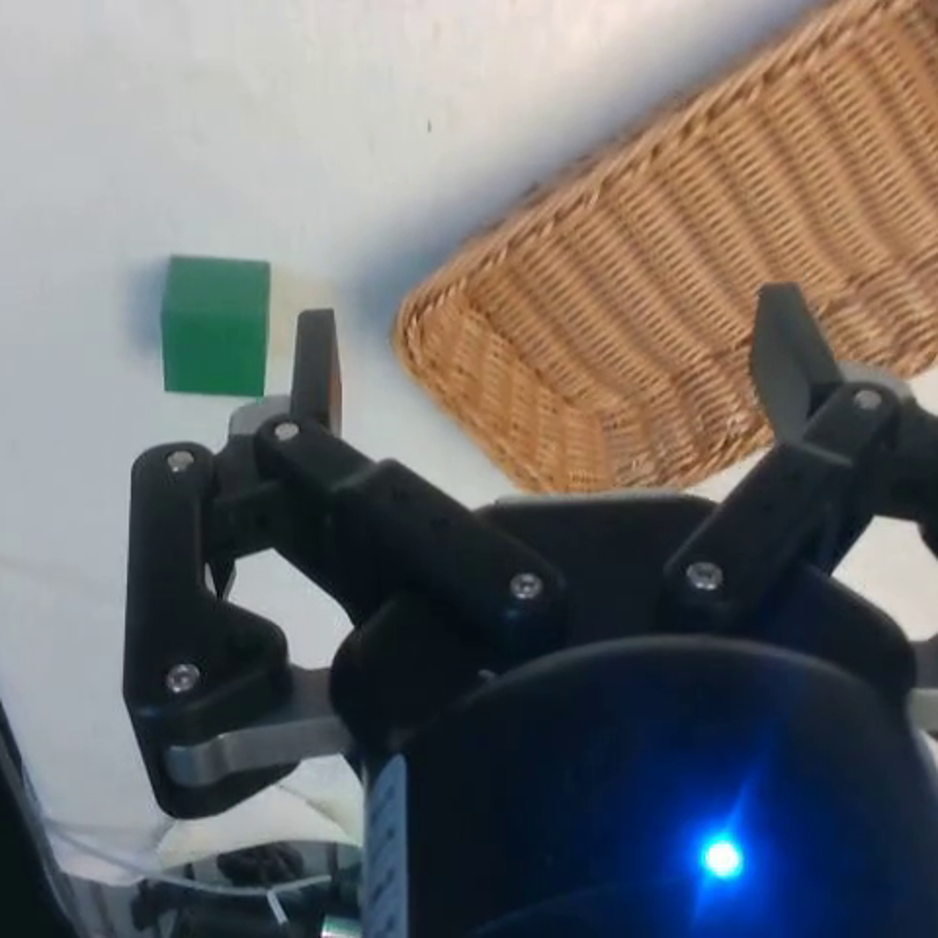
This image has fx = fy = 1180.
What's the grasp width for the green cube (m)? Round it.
0.05 metres or so.

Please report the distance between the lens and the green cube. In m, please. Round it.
Looks like 0.57 metres.

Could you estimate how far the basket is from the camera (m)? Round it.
It's about 0.56 metres away.

